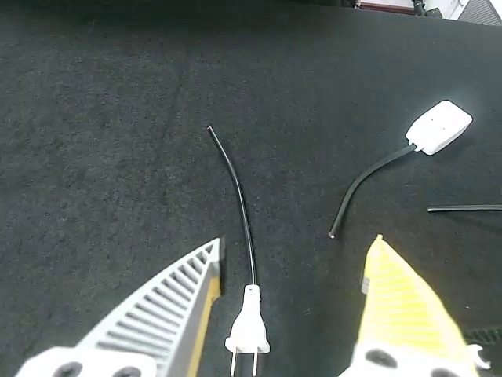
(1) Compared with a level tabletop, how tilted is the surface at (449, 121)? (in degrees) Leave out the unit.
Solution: 16
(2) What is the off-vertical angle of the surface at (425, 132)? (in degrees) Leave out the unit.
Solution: 44
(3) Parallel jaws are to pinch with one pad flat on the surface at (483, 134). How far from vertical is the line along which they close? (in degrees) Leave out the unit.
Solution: 0
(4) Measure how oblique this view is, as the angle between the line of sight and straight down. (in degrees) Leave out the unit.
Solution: 30
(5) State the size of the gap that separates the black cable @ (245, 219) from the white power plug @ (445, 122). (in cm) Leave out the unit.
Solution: 14.5
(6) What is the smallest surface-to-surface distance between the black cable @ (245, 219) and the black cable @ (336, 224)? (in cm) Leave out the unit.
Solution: 5.3
